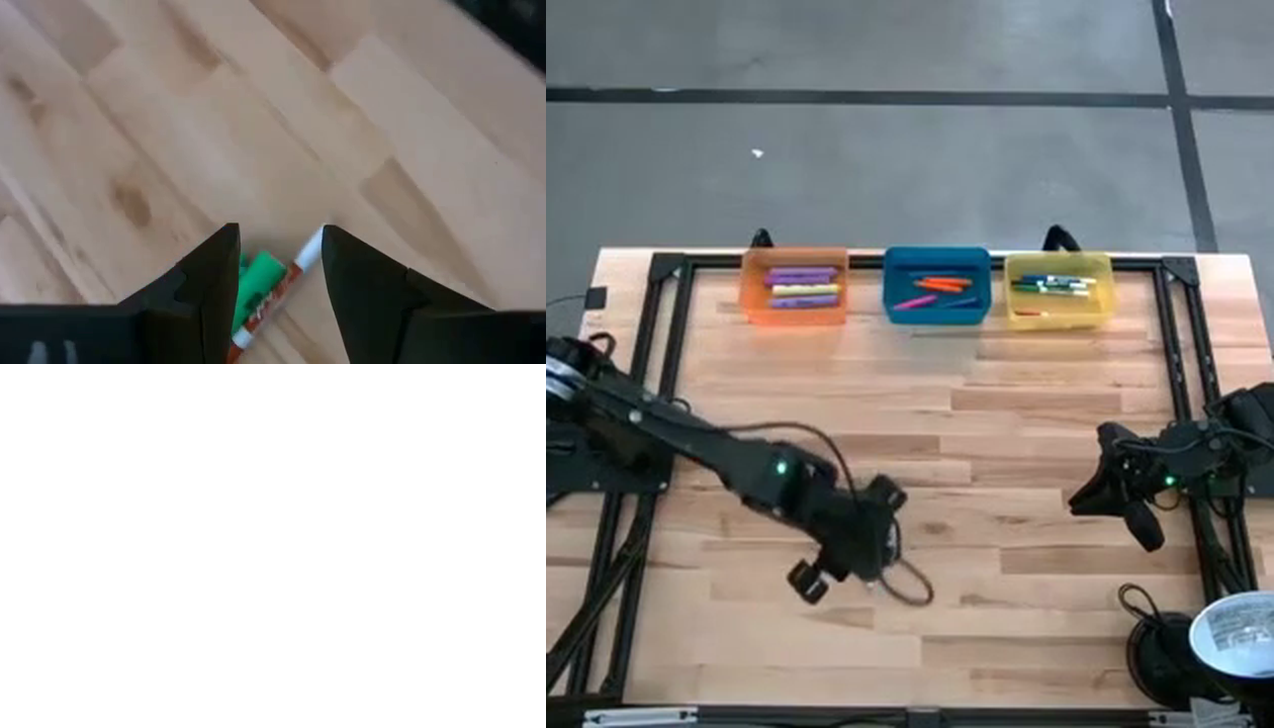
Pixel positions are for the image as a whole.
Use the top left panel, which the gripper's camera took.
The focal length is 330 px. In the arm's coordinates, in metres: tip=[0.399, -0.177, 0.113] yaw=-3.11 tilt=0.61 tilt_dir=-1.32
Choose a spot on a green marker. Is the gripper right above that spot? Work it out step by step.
Green marker: at (260, 283)
Spot straight below the gripper: (297, 252)
Error right in the picture: about -0.023 m
Error up in the picture: about -0.018 m
Picture right, in the arm's axes = (cos(yaw), sin(yaw)) = (cos(-3.11), sin(-3.11)) = (-1.000, -0.032)
Picture up, in the arm's axes = (-sin(yaw), cos(yaw)) = (0.032, -1.000)
Move = error right * picture right + error up * picture up = -0.023 * (-1.000, -0.032) + (-0.018) * (0.032, -1.000) = (0.022, 0.019) m
Goal = tip + move = (0.399, -0.177) + (0.022, 0.019) = (0.421, -0.158) m
Length of the move = sqrt(0.022^2 + 0.019^2) = 0.029 m
Lined up (within 0.02 m)? 0.029 >= 0.02, so no
